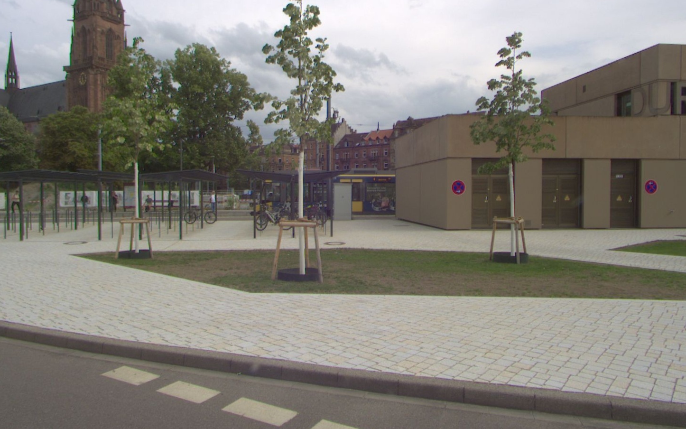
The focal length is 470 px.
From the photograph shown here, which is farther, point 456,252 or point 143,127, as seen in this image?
point 456,252

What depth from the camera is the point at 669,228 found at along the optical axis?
66.6ft

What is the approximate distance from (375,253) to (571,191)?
10.4m

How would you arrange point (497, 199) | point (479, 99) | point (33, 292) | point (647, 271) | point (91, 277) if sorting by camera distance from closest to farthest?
point (33, 292) < point (91, 277) < point (647, 271) < point (479, 99) < point (497, 199)

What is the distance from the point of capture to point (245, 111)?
62819 millimetres

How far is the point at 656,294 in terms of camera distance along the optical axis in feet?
26.3

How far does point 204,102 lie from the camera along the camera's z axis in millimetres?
61203

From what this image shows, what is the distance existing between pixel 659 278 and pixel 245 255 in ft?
33.9

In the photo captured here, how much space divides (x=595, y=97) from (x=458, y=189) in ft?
34.7

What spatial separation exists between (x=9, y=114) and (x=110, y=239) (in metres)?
69.7

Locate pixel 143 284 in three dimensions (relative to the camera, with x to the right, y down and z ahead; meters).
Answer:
(-3.47, 1.17, 7.99)

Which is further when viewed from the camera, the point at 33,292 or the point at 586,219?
the point at 586,219

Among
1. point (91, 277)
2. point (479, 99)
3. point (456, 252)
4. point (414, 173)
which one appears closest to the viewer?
point (91, 277)

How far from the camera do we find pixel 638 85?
21.1m

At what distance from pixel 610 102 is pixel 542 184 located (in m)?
7.04

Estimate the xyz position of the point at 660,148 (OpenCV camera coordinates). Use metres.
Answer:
(13.30, -2.67, 20.07)

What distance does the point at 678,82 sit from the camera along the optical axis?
65.7ft

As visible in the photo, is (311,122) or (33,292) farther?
(311,122)

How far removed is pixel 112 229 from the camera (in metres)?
20.8

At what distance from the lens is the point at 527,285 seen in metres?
8.69

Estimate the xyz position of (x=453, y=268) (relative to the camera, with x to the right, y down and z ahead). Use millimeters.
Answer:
(2674, 1263, 11533)

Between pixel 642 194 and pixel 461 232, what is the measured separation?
321 inches

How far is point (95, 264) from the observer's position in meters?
10.8
